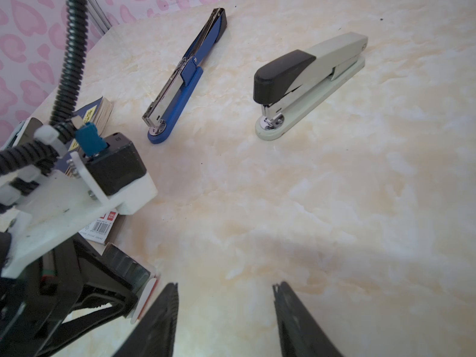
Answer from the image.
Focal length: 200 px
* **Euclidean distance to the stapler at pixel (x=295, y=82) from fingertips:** 19.2 centimetres
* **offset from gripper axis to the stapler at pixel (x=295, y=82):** right 7.4 centimetres; up 7.7 centimetres
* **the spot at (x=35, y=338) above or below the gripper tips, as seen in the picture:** below
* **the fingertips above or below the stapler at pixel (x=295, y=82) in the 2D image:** below
